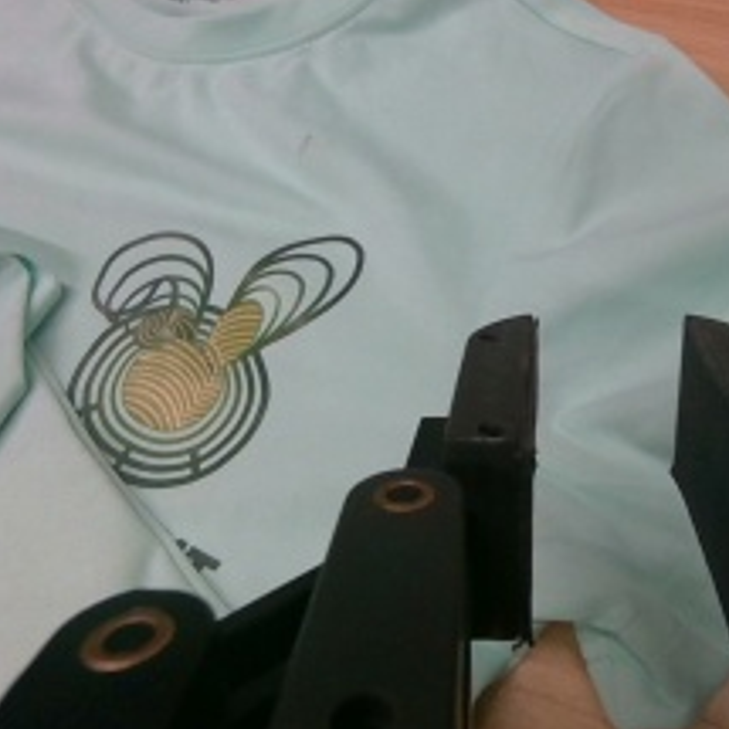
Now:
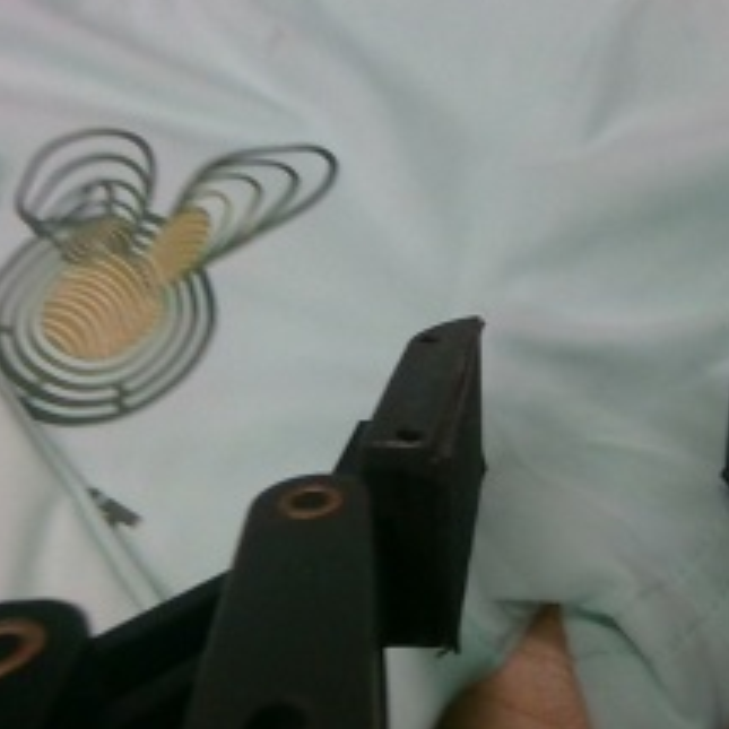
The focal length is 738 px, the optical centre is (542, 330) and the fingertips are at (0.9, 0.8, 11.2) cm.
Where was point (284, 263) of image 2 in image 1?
[325, 345]
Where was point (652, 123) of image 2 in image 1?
[626, 215]
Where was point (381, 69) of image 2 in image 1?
[398, 167]
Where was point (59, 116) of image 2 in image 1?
[125, 217]
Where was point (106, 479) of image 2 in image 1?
[190, 531]
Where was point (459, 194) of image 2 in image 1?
[468, 281]
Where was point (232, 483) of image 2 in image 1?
[293, 532]
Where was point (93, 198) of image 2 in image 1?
[159, 292]
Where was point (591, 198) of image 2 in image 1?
[577, 283]
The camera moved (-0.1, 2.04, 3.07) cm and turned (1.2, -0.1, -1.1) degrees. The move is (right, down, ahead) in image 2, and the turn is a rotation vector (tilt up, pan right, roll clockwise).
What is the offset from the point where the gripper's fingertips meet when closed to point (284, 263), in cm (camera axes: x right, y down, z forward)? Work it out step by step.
In image 1: (325, 345)
Lens distortion: small
Corrected for the turn = (325, 345) rotated by (-1.2, 0.1, 1.1) degrees = (326, 356)
Disparity in y = 356 - 263 = 93 px
Pixels from centre = 356 - 330 = 26 px
Depth = (focal length * move down - pixels from centre * move ahead) / disparity = (738 * 2.04 - 26 * 3.07) / 93 = (1505.52 - 79.82) / 93 = 1425.7 / 93 = 15.3 cm
Right of the camera = (x - centre x) * depth / focal length = (284 - 542) * 15.3 / 738 = -5.3 cm
Down from the camera = (y - centre y) * depth / focal length = (263 - 330) * 15.3 / 738 = -1.4 cm
From the fingertips = (right, down, depth) - fingertips = (-5.3, -1.4, 15.3) - (0.9, 0.8, 11.2) = (-6.2, -2.2, 4.1) cm
If I closed now, would that point be between the fingertips? no
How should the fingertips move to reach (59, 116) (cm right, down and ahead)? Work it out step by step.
In image 1: (125, 217)
Lens distortion: small
Corrected for the turn = (125, 217) rotated by (-1.2, 0.1, 1.1) degrees = (130, 225)
Disparity in y = 225 - 116 = 109 px
Pixels from centre = 225 - 330 = -105 px
Depth = (focal length * move down - pixels from centre * move ahead) / disparity = (738 * 2.04 - (-105) * 3.07) / 109 = (1505.52 - (-322.35)) / 109 = 1827.87 / 109 = 16.8 cm
Right of the camera = (x - centre x) * depth / focal length = (59 - 542) * 16.8 / 738 = -11.0 cm
Down from the camera = (y - centre y) * depth / focal length = (116 - 330) * 16.8 / 738 = -4.9 cm
From the fingertips = (right, down, depth) - fingertips = (-11.0, -4.9, 16.8) - (0.9, 0.8, 11.2) = (-11.9, -5.7, 5.6) cm
If I closed now, would that point be between the fingertips? no
